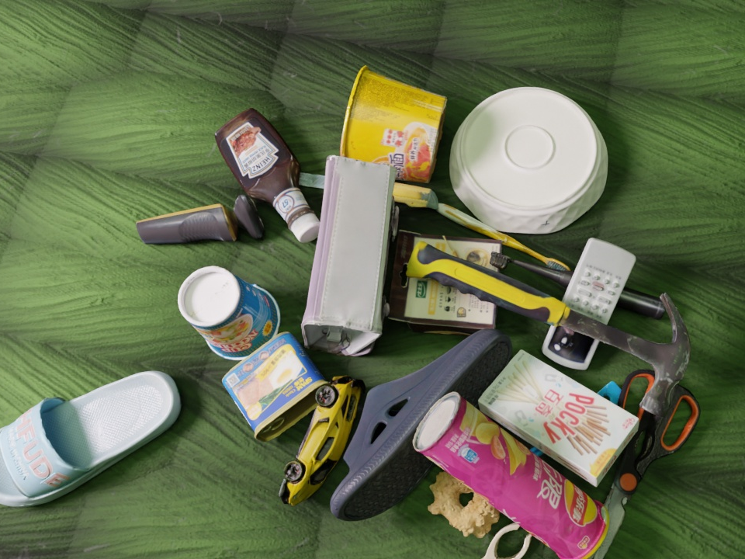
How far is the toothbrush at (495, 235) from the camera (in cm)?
88.4
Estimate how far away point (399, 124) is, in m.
0.830
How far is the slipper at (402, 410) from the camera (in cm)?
78.9
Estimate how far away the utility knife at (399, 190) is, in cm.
92.4
